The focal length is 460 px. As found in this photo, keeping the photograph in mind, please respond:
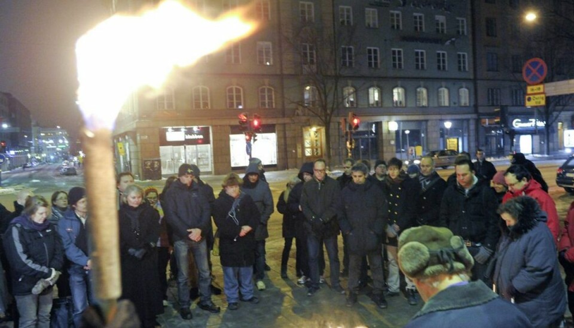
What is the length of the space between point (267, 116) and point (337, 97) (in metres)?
6.49

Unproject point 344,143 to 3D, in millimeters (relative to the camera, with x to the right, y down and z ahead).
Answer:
(5147, -1805, 41125)

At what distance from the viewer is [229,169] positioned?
3800cm

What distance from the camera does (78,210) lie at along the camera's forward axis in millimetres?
5684

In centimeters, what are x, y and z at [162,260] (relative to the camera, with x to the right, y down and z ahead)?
(-196, 152, 720)

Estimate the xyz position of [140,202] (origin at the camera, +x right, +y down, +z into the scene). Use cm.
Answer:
(-191, 51, 598)

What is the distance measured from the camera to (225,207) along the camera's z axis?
690 centimetres

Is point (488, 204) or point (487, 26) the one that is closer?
point (488, 204)

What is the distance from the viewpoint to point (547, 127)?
4434 cm

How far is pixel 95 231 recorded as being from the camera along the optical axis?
124 centimetres

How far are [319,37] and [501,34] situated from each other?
22.2 m

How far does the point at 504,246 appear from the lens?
4.24 m

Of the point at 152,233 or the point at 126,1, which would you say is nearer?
the point at 152,233

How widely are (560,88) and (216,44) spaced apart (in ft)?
99.5

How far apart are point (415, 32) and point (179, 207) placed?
138ft

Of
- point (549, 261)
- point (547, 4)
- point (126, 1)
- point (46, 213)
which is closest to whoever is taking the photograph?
point (549, 261)

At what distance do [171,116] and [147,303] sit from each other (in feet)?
103

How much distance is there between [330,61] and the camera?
127 ft

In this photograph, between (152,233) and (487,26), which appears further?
(487,26)

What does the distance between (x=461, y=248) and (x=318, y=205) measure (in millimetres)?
4993

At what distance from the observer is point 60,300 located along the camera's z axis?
18.6ft

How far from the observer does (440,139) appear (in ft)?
151

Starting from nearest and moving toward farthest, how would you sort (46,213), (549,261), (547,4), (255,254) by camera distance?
(549,261)
(46,213)
(255,254)
(547,4)
